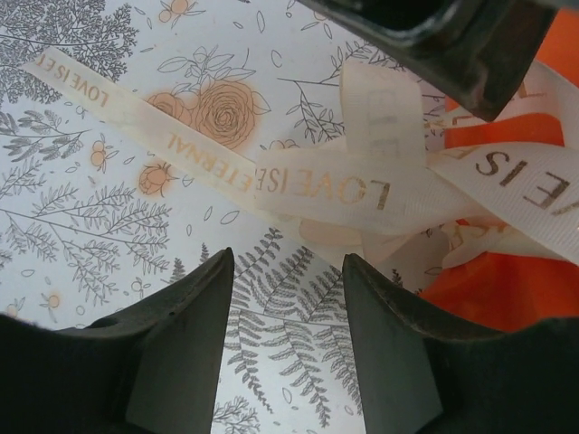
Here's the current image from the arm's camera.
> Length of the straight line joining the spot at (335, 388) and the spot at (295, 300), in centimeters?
4.8 cm.
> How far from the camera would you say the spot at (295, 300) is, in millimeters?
186 mm.
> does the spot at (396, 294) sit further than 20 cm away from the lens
No.
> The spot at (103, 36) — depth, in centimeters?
22.9 cm.
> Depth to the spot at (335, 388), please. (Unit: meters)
0.178 m.
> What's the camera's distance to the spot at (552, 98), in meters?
0.105 m.
